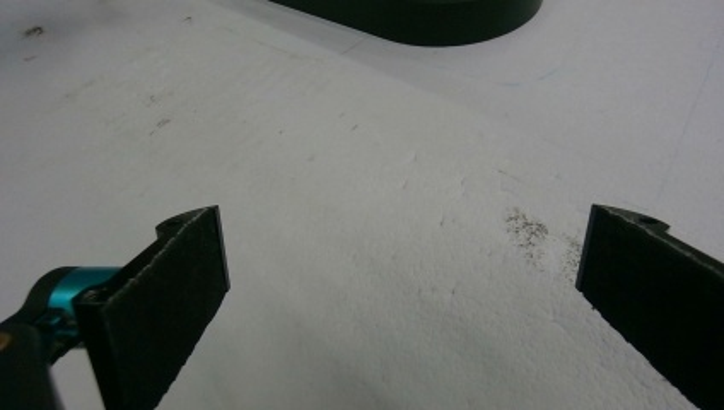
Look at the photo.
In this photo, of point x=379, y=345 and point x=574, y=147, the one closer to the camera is point x=379, y=345.
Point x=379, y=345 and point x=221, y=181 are 12.3 cm apart.
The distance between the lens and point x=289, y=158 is 20.6 cm.
